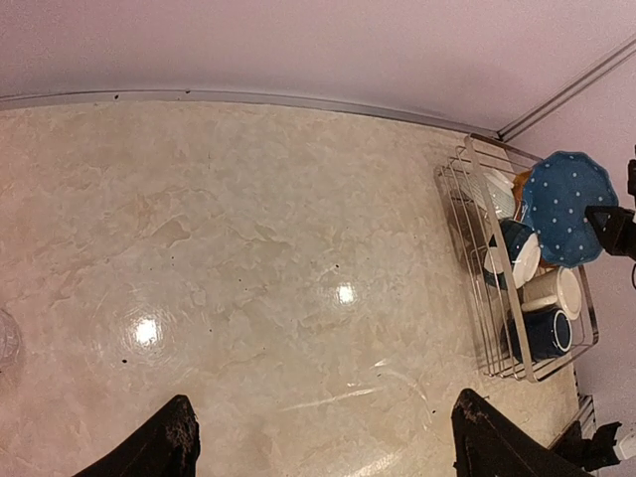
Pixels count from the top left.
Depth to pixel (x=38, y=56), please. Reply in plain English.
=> Somewhere near 296mm.
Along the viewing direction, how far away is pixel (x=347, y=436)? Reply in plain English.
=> Looks like 371mm.
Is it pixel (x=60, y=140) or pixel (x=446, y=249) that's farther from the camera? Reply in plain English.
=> Pixel (x=446, y=249) is further away.
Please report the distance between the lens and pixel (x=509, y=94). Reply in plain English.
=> Estimated at 662mm.
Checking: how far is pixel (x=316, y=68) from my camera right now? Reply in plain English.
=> Looks like 494mm.
